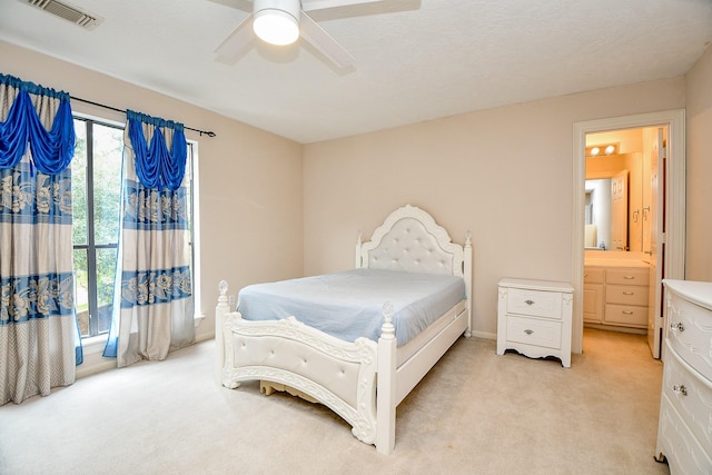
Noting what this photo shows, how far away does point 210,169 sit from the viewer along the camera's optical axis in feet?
11.9

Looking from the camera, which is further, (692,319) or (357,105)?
(357,105)

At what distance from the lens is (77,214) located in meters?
2.77

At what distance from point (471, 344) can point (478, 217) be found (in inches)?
56.0

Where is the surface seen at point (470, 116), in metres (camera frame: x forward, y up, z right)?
(3.70, 1.40, 1.32)

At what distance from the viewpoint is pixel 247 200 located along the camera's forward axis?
13.3 ft

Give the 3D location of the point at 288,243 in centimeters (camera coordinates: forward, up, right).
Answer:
(475, -8, -100)

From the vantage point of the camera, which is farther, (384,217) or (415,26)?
(384,217)

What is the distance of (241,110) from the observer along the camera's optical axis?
3623 millimetres

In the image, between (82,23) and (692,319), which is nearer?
(692,319)

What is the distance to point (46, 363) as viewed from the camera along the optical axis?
2361 millimetres

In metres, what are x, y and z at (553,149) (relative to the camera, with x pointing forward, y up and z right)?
(3.30, 0.91, 2.04)

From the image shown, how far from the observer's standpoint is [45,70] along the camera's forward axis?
8.07ft

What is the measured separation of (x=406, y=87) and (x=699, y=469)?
3049 millimetres

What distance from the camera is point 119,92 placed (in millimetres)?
2873

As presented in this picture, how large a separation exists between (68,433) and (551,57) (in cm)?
419

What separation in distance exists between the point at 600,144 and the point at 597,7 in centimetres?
304

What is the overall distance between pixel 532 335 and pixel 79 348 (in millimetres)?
3954

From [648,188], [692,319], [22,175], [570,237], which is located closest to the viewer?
[692,319]

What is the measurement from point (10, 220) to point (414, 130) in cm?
386

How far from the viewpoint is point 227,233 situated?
3820 millimetres

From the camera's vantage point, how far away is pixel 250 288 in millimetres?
2602

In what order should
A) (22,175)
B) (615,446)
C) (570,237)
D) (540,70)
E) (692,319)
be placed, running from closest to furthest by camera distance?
(692,319) → (615,446) → (22,175) → (540,70) → (570,237)
